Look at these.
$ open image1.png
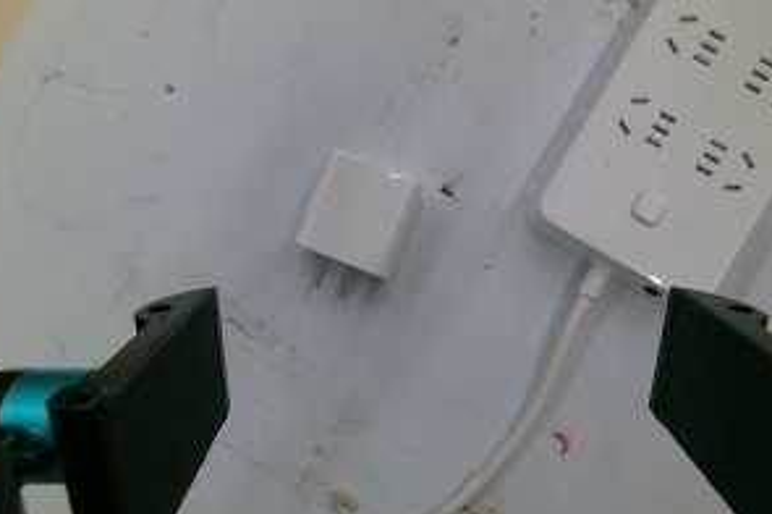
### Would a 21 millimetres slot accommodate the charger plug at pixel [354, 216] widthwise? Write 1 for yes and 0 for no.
0

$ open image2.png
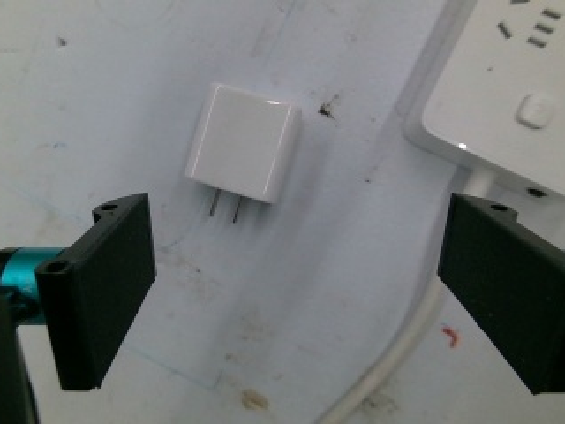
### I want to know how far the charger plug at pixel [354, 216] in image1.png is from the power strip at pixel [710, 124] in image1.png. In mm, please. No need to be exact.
164 millimetres

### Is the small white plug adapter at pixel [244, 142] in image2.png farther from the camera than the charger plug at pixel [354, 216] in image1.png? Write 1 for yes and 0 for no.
0

